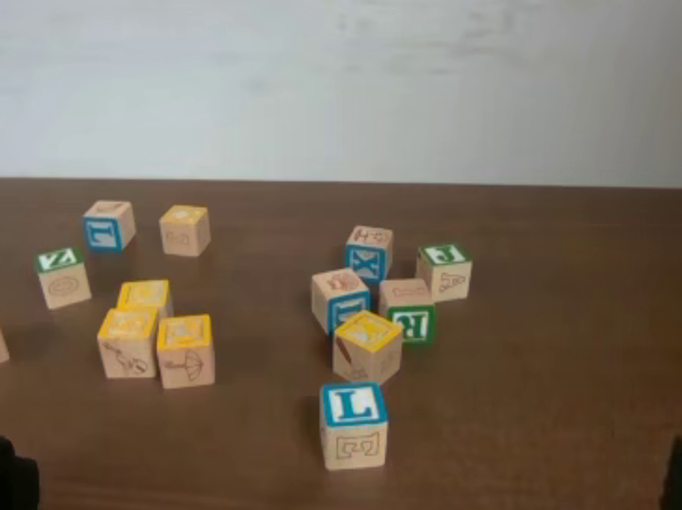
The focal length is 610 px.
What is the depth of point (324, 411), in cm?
30.4
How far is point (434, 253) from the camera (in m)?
0.441
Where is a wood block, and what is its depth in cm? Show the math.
Pixel: (129, 325)
Edge pixels: (127, 311), (127, 376)
Span in pixels = 376 - 311 = 65 px
Physical span ≈ 3.9 cm
Distance from the camera = focal length × physical span / span in pixels = 610 × 3.9 / 65 = 36.6 cm
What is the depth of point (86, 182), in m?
0.634
